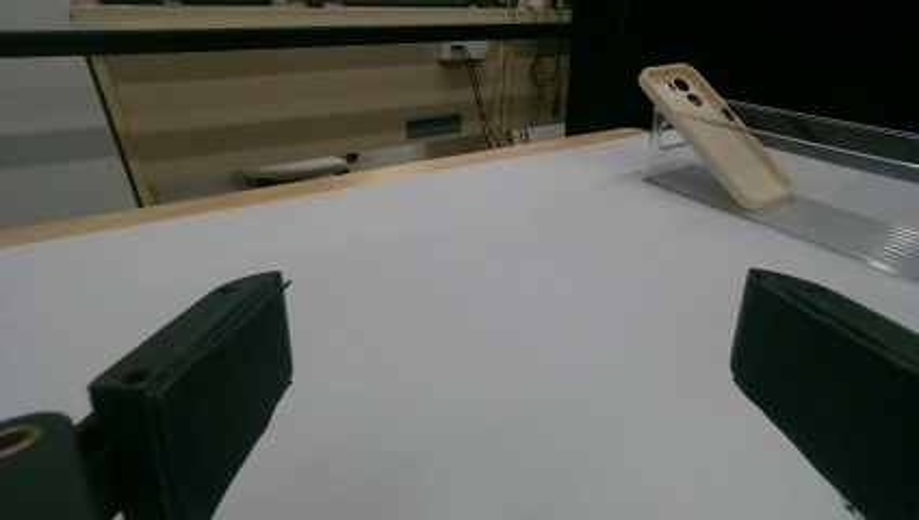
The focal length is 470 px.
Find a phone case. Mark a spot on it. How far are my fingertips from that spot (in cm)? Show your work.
Where the fingertips would meet: pixel (500, 291), depth ≈ 11.4 cm
Phone case: pixel (757, 183), depth ≈ 41.1 cm
Ahead = object depth - fingertip depth = 41.1 - 11.4 = 29.7 cm
Right of the fingertips ≈ 25.2 cm
Down from the fingertips ≈ -7.5 cm
Straight-line distance = √(ahead² + right² + down²) = √(29.7² + 25.2² + (-7.5)²) = 39.7 cm
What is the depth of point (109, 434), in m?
0.055
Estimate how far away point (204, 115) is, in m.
1.268
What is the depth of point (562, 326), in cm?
26.7
